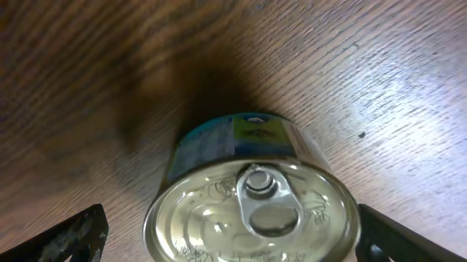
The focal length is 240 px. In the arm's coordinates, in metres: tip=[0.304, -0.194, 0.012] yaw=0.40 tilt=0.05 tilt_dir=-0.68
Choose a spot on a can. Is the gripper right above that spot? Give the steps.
Can: at (253, 204)
Going straight down, the gripper lands at: (230, 217)
Offset right in the picture ≈ 0.006 m
Offset up in the picture ≈ 0.018 m
Picture right, in the arm's axes = (cos(yaw), sin(yaw)) = (cos(0.40), sin(0.40)) = (0.921, 0.389)
Picture up, in the arm's axes = (-sin(yaw), cos(yaw)) = (-0.389, 0.921)
Move = offset right × picture right + offset up × picture up = 0.006 × (0.921, 0.389) + 0.018 × (-0.389, 0.921) = (-0.001, 0.019) m
New position = tip + move = (0.304, -0.194) + (-0.001, 0.019) = (0.303, -0.175) m
Length of the move = √((-0.001)² + 0.019²) = 0.019 m
Lined up (within 0.02 m)? 0.019 < 0.02, so yes
